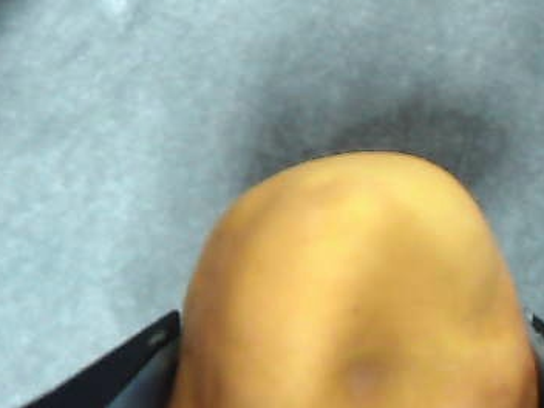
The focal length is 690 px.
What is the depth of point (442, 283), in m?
0.10
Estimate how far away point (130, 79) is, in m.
0.15
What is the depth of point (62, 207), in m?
0.15
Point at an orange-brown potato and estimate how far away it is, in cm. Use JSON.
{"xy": [359, 367], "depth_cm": 9.0}
